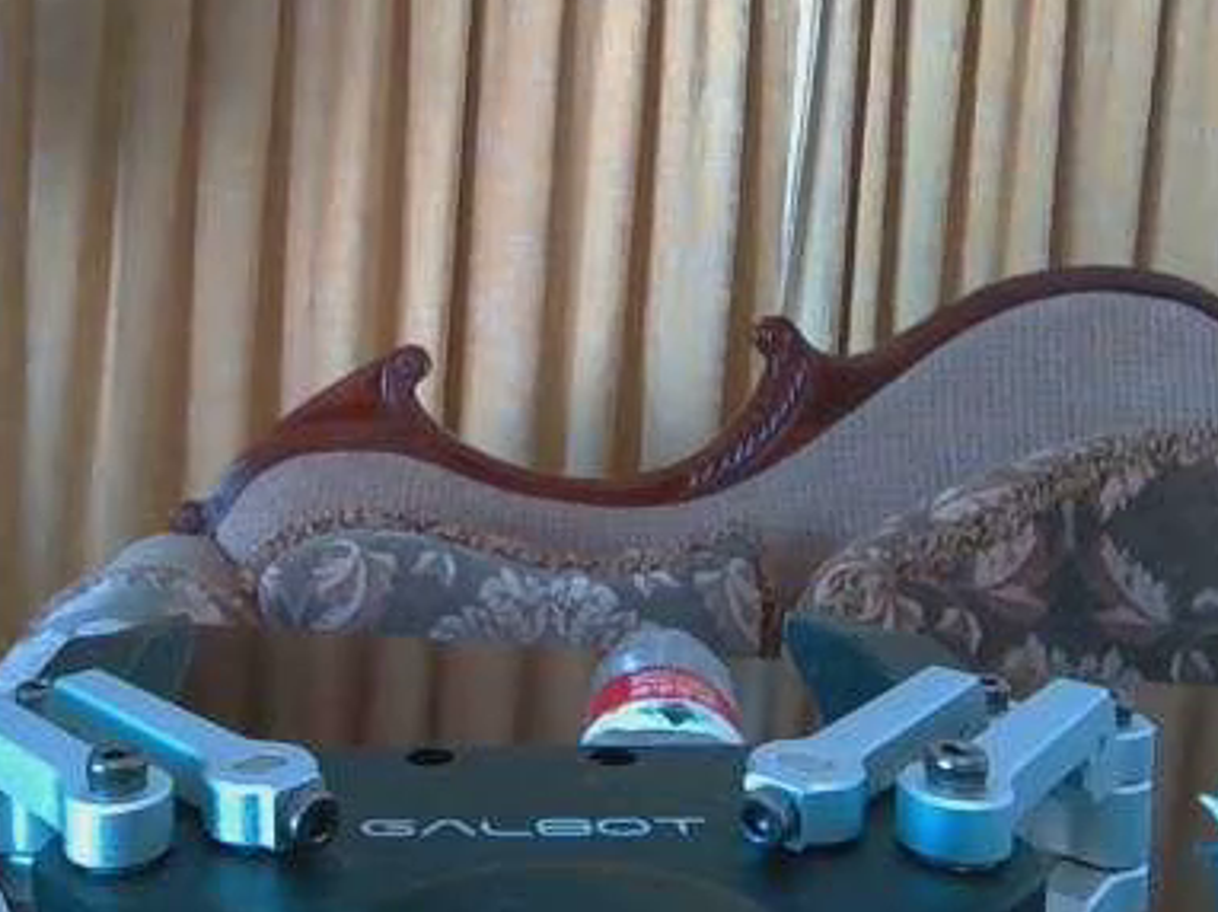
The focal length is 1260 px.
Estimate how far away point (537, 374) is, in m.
2.429
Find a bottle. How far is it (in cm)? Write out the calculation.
Position in the image: (661, 684)
Opposite edges: (594, 685), (731, 685)
Apparent size = 731 − 594 = 137 px
Actual size ≈ 5.8 cm
Depth = focal length × actual size / apparent size = 1260 × 5.8 / 137 = 53.3 cm
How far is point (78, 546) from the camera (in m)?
2.496
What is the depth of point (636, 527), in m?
1.811
